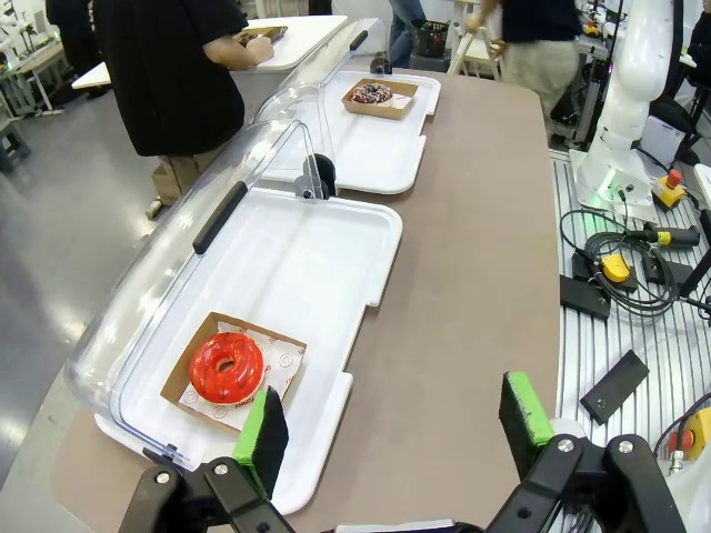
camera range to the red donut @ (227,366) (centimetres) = 45.6
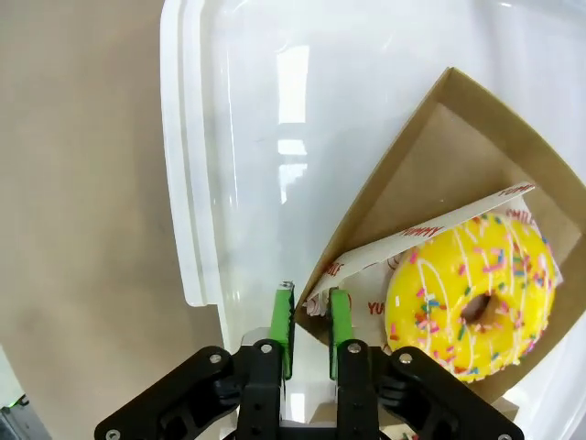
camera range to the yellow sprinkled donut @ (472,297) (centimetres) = 13.5
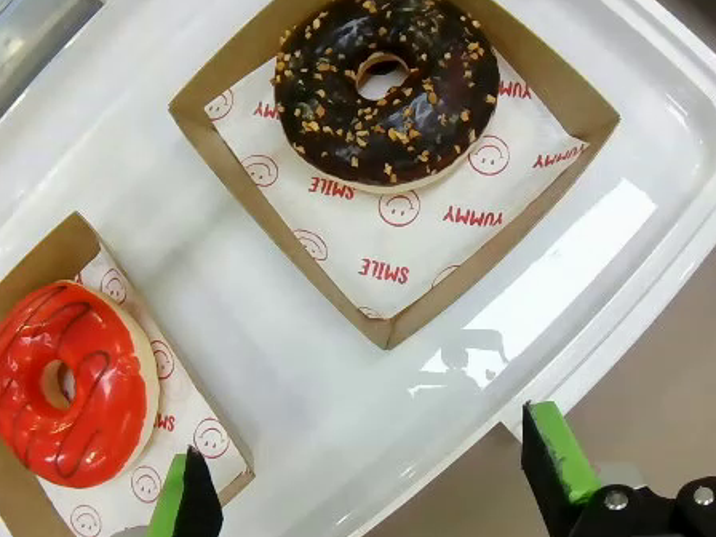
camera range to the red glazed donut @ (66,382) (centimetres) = 24.0
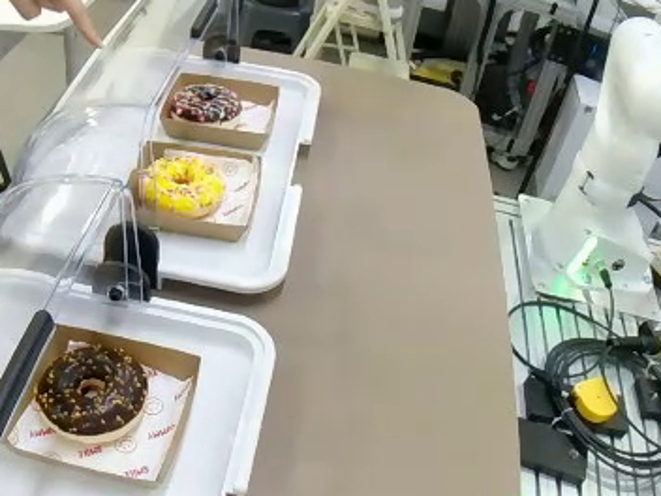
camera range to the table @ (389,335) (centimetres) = 68.7
